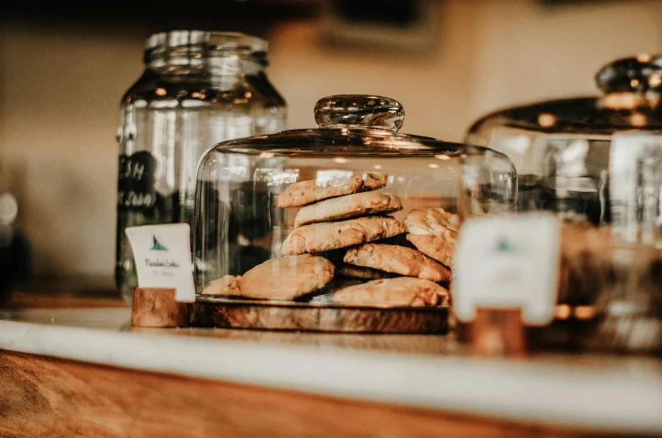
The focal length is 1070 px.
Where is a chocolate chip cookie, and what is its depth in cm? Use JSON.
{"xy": [340, 234], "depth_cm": 86.7}
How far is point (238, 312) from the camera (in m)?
0.881
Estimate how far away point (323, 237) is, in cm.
87.1
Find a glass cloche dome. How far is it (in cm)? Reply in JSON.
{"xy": [340, 209], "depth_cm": 87.0}
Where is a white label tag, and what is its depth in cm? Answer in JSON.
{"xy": [508, 266], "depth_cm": 73.0}
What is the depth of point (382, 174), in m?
0.897
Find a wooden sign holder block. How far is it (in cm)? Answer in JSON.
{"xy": [158, 308], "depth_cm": 89.0}
